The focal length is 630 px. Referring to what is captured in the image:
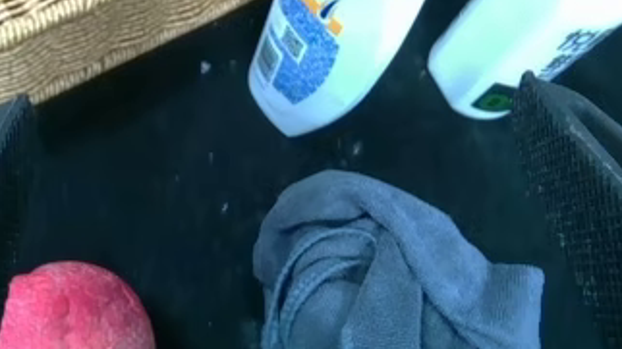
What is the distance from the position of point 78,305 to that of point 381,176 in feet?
0.57

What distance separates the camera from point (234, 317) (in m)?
0.29

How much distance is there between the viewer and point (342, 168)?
1.076 ft

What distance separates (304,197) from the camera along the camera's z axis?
276 mm

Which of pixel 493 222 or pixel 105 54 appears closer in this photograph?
pixel 105 54

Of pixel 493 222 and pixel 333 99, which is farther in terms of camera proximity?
pixel 493 222

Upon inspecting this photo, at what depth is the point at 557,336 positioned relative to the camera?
327 mm

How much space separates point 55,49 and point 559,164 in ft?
0.73

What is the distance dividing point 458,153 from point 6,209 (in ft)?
0.93

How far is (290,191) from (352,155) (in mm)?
60

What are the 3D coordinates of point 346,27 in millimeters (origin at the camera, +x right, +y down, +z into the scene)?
(13, -55, 235)

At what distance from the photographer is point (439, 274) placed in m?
0.26

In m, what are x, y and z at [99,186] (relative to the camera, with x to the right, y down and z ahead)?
(-0.101, 0.006, 0.289)

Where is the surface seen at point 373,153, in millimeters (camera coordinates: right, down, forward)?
(32, -12, 336)

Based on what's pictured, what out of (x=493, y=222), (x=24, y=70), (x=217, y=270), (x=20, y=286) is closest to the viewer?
(x=20, y=286)

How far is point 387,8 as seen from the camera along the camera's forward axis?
0.717 ft

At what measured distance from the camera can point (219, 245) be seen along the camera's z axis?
29.5 cm

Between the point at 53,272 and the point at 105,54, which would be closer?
the point at 53,272

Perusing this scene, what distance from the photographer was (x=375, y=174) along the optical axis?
332mm

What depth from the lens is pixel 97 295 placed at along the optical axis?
0.22m

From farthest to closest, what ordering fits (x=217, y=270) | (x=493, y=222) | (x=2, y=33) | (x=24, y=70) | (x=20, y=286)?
(x=493, y=222) > (x=217, y=270) > (x=24, y=70) > (x=2, y=33) > (x=20, y=286)

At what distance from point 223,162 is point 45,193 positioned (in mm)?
87

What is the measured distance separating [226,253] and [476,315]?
0.11 meters
